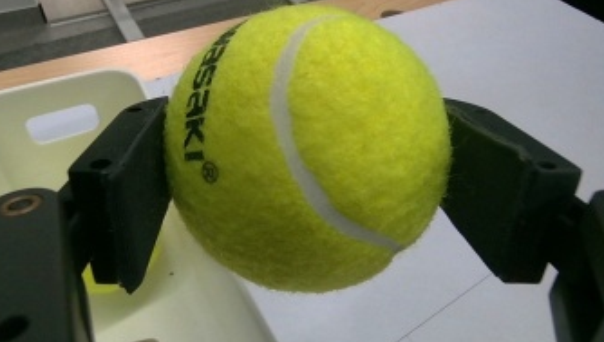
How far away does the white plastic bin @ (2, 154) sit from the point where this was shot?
221 mm
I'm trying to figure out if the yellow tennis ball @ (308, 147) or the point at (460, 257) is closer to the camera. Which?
the yellow tennis ball @ (308, 147)
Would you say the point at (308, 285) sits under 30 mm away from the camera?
nope
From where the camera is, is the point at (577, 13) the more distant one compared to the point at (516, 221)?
yep
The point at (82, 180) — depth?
71 mm
